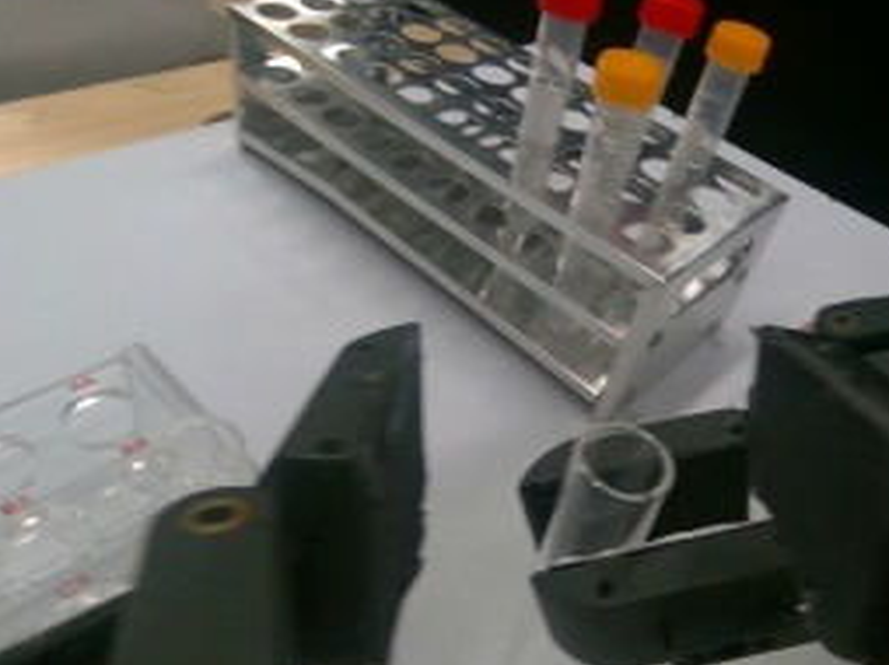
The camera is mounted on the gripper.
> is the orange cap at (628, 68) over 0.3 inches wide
Yes
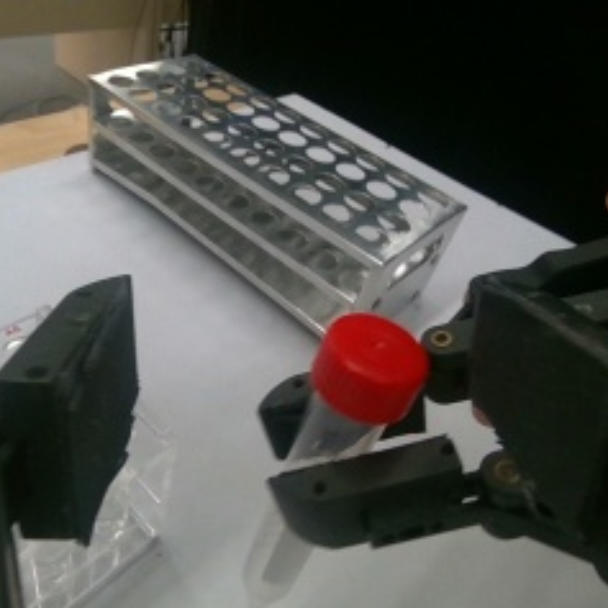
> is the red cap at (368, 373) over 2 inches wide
No
